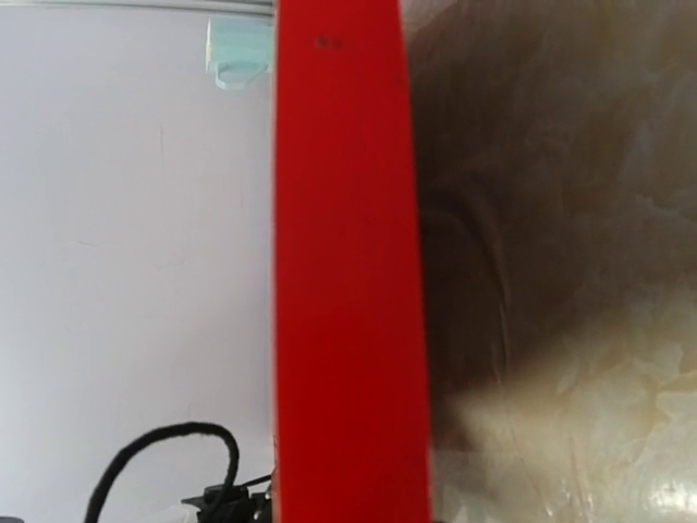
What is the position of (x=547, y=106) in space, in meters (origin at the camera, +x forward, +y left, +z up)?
(0.234, -0.091, 0.069)

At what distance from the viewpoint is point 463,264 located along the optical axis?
0.31 meters

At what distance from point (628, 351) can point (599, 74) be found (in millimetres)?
108

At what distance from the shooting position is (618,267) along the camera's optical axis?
19.6 centimetres

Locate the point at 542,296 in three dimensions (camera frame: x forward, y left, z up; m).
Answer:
(0.240, -0.089, -0.016)

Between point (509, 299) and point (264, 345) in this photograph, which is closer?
point (509, 299)

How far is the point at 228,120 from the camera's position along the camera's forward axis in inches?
34.98

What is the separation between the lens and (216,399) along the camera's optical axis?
861 mm

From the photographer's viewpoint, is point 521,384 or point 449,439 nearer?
point 521,384

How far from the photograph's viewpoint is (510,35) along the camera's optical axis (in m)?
0.26

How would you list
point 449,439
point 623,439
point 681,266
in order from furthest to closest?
point 449,439, point 623,439, point 681,266

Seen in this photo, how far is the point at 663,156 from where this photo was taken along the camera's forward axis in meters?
0.17

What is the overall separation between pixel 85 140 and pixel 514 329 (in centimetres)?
77.5

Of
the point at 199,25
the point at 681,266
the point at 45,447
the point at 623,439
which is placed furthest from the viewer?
the point at 199,25

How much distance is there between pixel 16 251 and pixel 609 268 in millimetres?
834

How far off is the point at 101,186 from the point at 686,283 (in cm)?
82.9

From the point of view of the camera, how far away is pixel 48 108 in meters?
0.80

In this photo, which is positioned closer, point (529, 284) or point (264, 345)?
point (529, 284)

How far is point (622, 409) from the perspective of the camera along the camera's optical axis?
0.19 meters

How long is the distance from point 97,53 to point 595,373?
0.89 m

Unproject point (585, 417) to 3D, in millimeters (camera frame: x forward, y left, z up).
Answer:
(211, -99, -63)

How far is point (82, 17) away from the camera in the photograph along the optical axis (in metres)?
0.82

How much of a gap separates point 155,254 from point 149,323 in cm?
10.7
